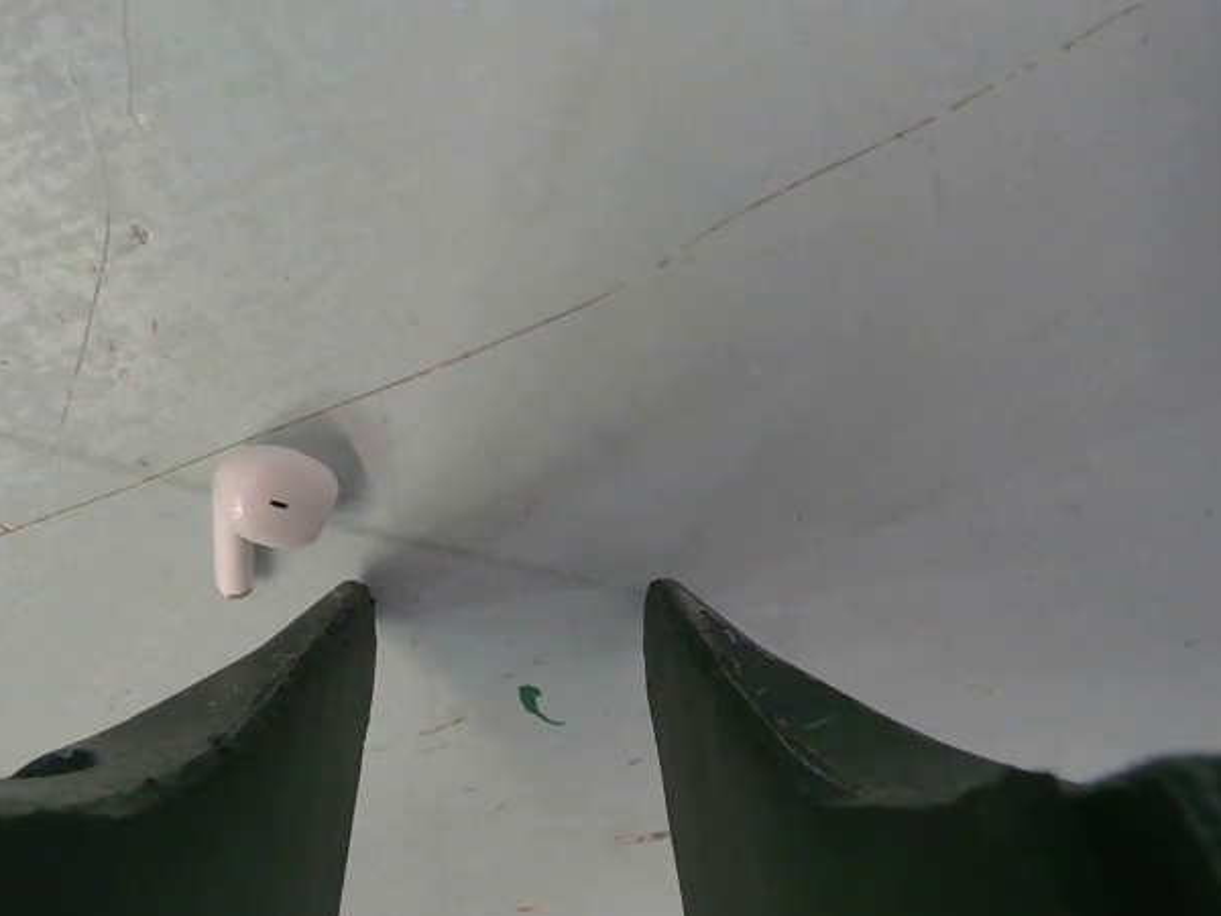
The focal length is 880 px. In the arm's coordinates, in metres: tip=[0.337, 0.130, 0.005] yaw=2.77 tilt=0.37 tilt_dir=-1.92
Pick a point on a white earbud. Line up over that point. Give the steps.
White earbud: at (275, 487)
Spot straight below the gripper: (504, 590)
Offset right in the image ≈ -0.034 m
Offset up in the image ≈ 0.024 m
Image right, in the arm's axes = (cos(yaw), sin(yaw)) = (cos(2.77), sin(2.77)) = (-0.932, 0.363)
Image up, in the arm's axes = (-sin(yaw), cos(yaw)) = (-0.363, -0.932)
Move = offset right × image right + offset up × image up = -0.034 × (-0.932, 0.363) + 0.024 × (-0.363, -0.932) = (0.023, -0.035) m
New position = tip + move = (0.337, 0.130) + (0.023, -0.035) = (0.360, 0.095) m
Length of the move = √(0.023² + (-0.035)²) = 0.042 m
Lined up before moving (within 0.02 m)? 0.042 ≥ 0.02, so no
